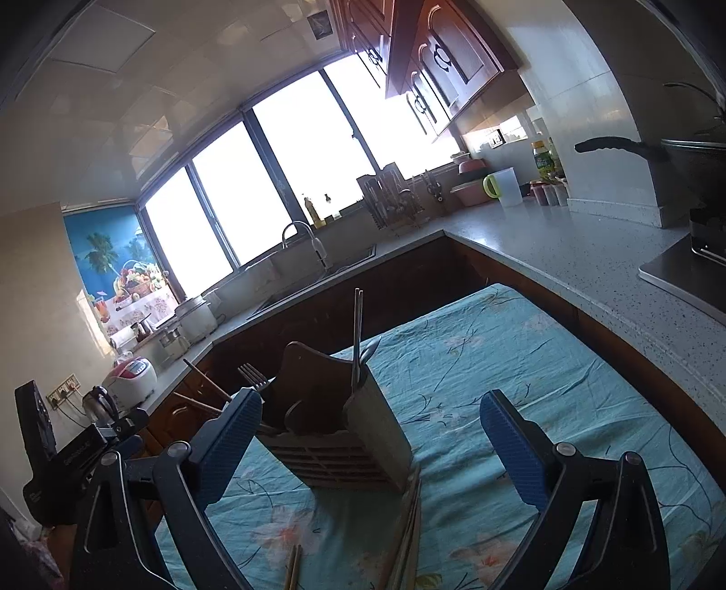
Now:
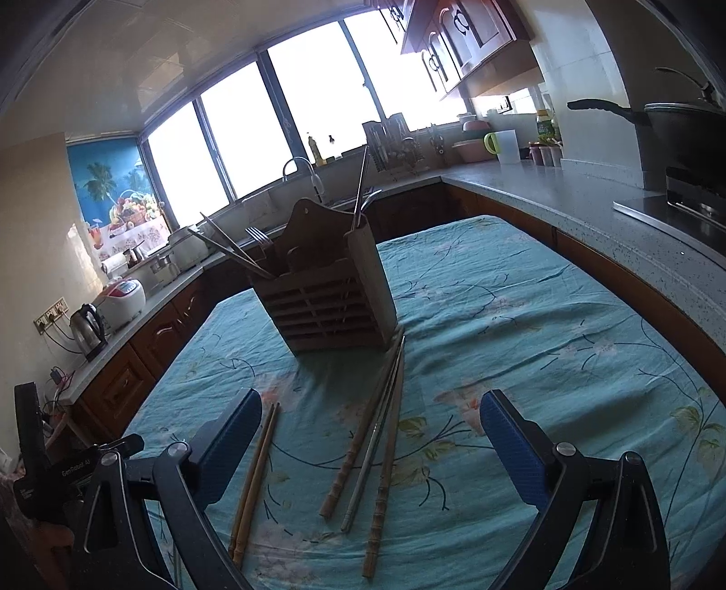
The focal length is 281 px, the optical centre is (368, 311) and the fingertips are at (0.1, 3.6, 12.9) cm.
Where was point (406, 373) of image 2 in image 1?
[423, 525]
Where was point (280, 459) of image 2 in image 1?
out of view
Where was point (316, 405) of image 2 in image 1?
[337, 552]
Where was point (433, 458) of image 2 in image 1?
out of view
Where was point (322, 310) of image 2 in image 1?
[330, 464]
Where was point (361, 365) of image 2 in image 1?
[379, 509]
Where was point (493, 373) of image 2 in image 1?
[510, 526]
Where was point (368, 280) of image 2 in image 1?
[375, 441]
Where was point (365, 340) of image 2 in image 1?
[380, 487]
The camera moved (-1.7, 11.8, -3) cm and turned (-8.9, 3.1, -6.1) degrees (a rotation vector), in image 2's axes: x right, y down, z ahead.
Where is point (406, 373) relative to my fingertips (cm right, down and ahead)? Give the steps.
Match in image 1: (423, 525)
Lens distortion: too large to triangulate
Depth by eye ≈ 27.7 cm
Right of the camera ≈ 3.8 cm
Down from the camera ≈ 6.3 cm
Offset = (right, down, depth) − fingertips = (3.8, 6.3, 27.7) − (0.1, 3.6, 12.9) = (3.7, 2.7, 14.8) cm
Is that point where the fingertips would close? no
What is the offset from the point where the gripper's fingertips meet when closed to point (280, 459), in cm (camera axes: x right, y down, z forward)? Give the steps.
Match in image 1: out of view, so can't triangulate
Depth by eye ≈ 22.8 cm
Right of the camera ≈ -8.4 cm
Down from the camera ≈ 14.0 cm
Offset = (right, down, depth) − fingertips = (-8.4, 14.0, 22.8) − (0.1, 3.6, 12.9) = (-8.5, 10.4, 9.9) cm
Is that point where the fingertips would close? no
